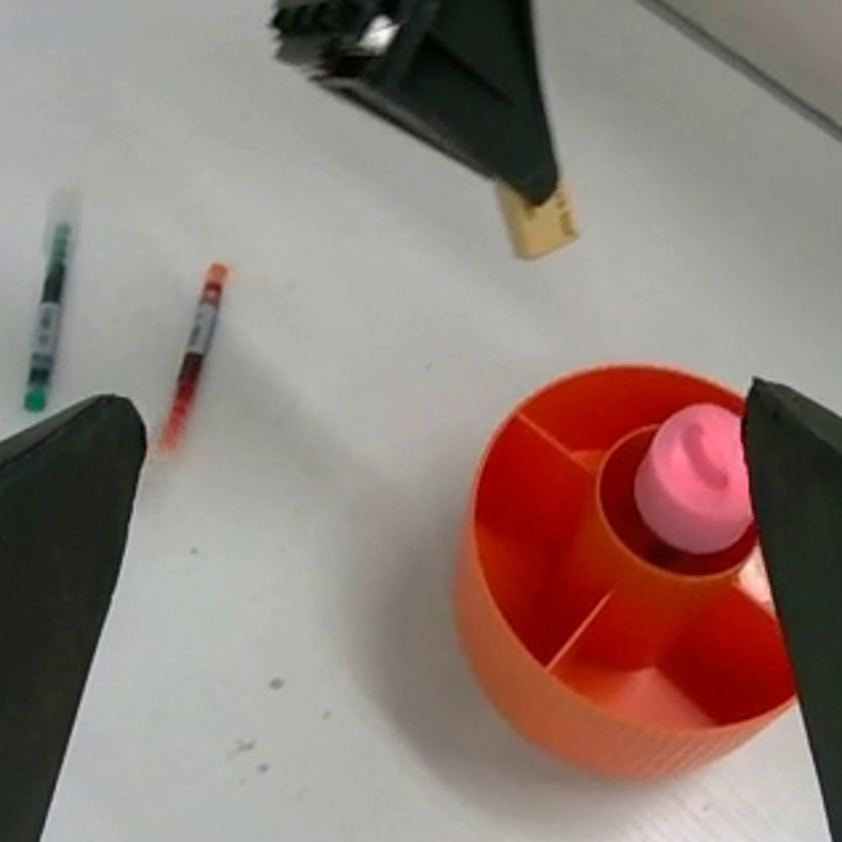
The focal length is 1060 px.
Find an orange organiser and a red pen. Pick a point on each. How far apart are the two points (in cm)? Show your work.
Orange organiser: at (627, 648), depth ≈ 40.6 cm
Red pen: at (209, 307), depth ≈ 53.7 cm
Difference across the image ≈ 23.3 cm
Depth difference = 53.7 − 40.6 = 13.1 cm
Distance = √(difference across the image² + depth difference²) = √(23.3² + 13.1²) = 26.7 cm
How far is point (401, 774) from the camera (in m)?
0.416
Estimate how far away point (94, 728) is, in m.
0.412
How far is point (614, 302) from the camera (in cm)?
58.2
